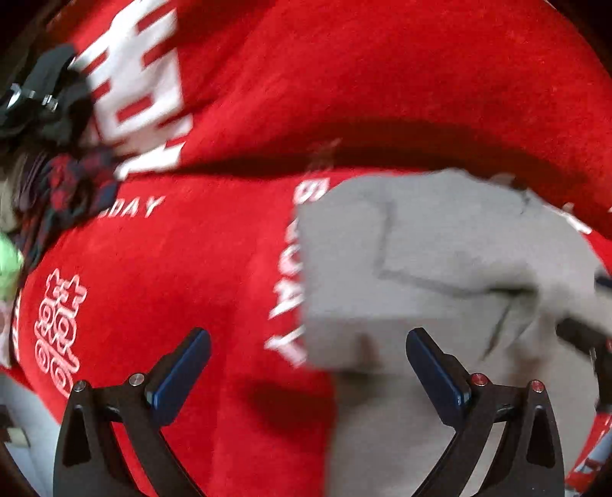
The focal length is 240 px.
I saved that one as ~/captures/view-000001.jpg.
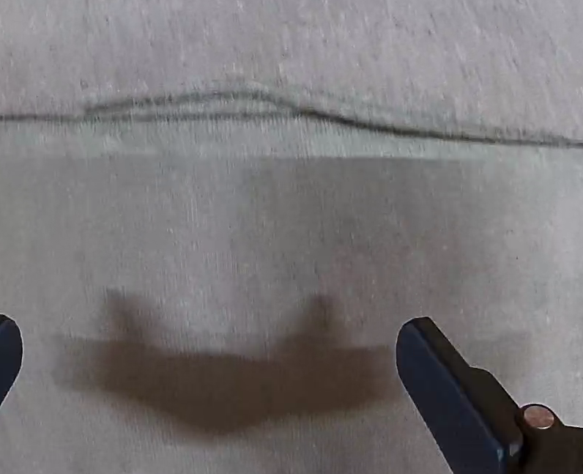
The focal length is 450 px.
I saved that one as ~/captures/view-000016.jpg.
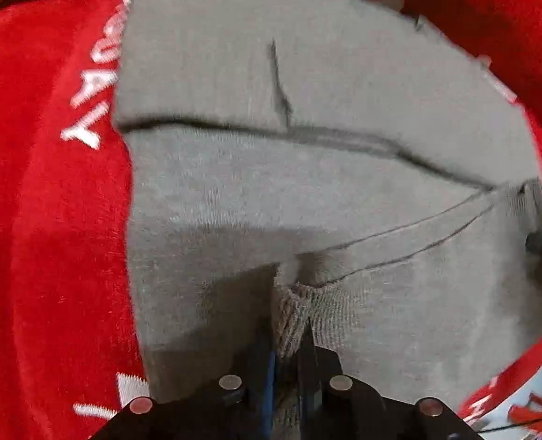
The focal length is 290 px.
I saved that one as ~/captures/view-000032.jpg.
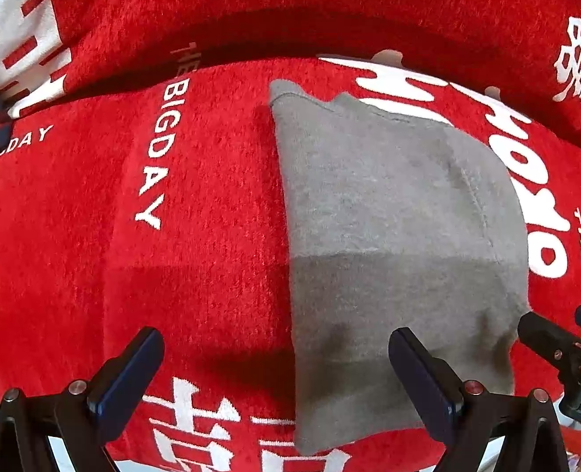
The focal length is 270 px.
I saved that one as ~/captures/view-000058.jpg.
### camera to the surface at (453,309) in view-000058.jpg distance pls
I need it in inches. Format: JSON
{"result_in": 6.8}

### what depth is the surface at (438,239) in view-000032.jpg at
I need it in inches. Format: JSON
{"result_in": 6.7}

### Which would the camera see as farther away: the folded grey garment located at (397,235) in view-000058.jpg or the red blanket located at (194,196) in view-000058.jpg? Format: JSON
{"result": "red blanket"}

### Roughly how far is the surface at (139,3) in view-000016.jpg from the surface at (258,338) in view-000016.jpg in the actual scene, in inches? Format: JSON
{"result_in": 5.7}

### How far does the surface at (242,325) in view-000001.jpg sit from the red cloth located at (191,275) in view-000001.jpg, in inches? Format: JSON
{"result_in": 3.1}

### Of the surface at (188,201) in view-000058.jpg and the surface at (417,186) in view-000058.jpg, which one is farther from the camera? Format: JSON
{"result": "surface at (188,201) in view-000058.jpg"}

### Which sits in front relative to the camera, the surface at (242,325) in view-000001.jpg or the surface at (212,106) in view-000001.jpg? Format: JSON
{"result": "surface at (242,325) in view-000001.jpg"}

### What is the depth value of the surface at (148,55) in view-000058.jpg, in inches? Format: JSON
{"result_in": 9.7}

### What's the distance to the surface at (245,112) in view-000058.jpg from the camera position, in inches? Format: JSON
{"result_in": 10.6}

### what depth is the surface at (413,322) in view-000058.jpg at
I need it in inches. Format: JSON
{"result_in": 6.5}

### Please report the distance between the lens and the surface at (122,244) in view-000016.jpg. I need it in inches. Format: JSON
{"result_in": 6.4}

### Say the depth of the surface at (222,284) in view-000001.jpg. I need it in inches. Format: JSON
{"result_in": 9.0}

